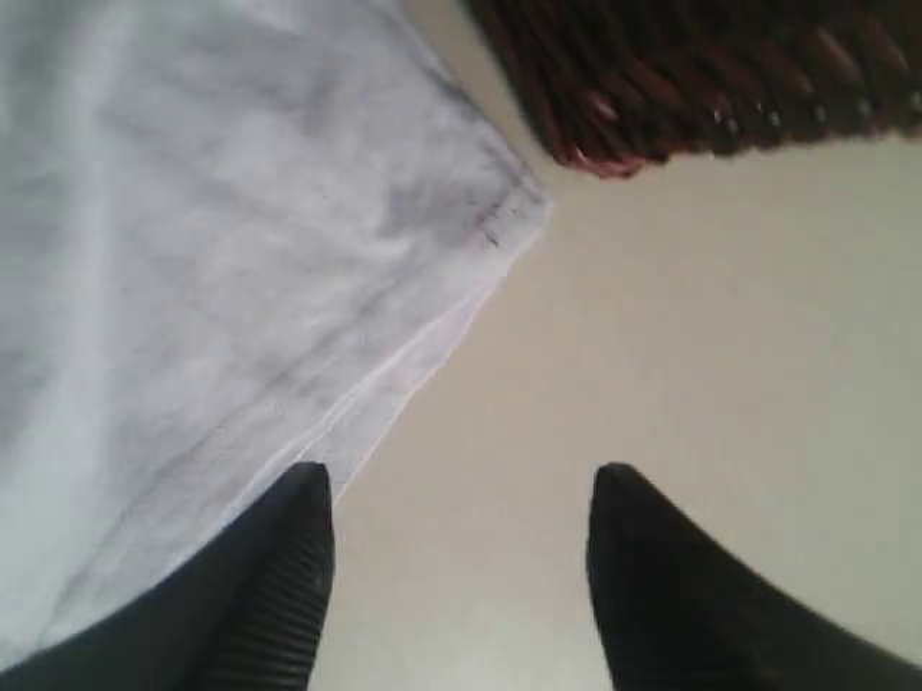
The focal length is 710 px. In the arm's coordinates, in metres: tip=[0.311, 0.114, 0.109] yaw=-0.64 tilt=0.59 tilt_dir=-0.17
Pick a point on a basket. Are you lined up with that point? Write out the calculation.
Basket: at (628, 85)
Spot straight below the gripper: (252, 382)
Offset right in the picture ~ 0.120 m
Offset up in the picture ~ 0.102 m
Picture right, in the arm's axes = (cos(yaw), sin(yaw)) = (cos(-0.64), sin(-0.64)) = (0.802, -0.597)
Picture up, in the arm's axes = (-sin(yaw), cos(yaw)) = (0.597, 0.802)
Move = offset right * picture right + offset up * picture up = 0.120 * (0.802, -0.597) + 0.102 * (0.597, 0.802) = (0.157, 0.010) m
Target = tip + move = (0.311, 0.114) + (0.157, 0.010) = (0.468, 0.124) m
Distance to move = sqrt(0.157**2 + 0.010**2) = 0.157 m
Lined up (within 0.02 m)? 0.157 >= 0.02, so no
